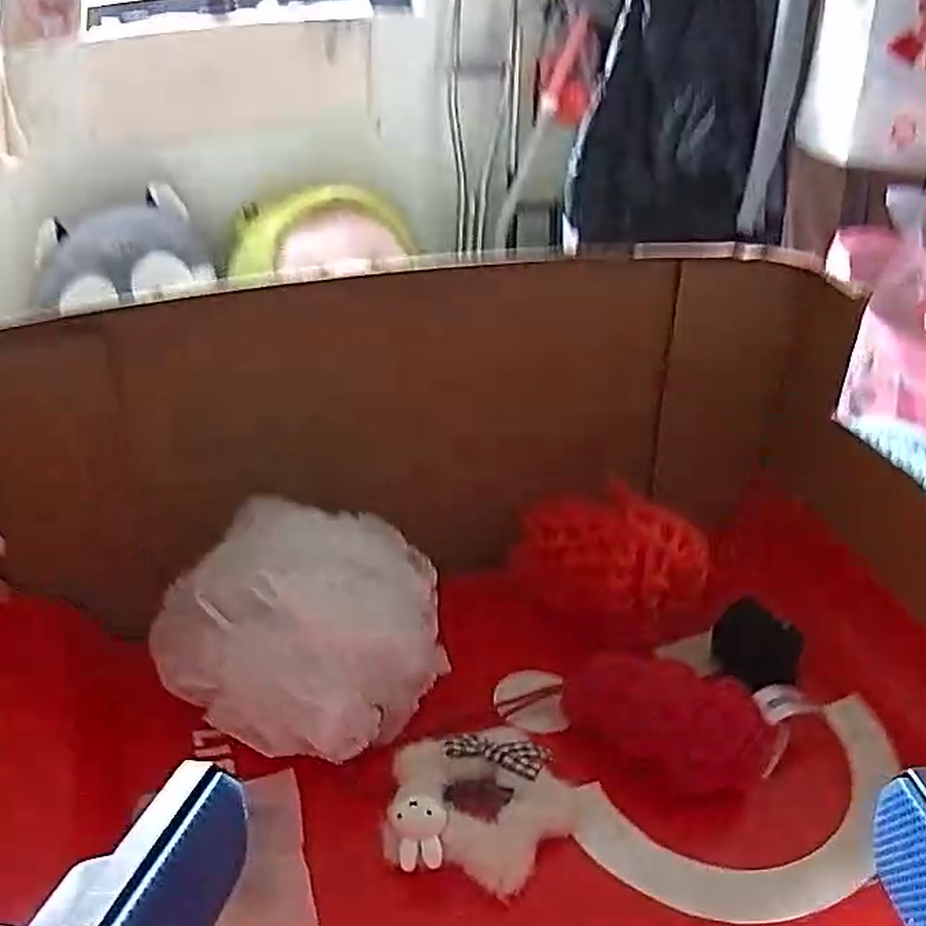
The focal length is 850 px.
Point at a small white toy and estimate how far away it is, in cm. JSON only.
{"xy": [475, 803], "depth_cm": 25.1}
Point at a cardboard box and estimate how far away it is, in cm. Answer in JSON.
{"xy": [436, 394], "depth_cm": 30.1}
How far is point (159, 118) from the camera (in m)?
1.430
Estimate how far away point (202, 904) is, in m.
0.093
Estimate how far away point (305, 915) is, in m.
0.225
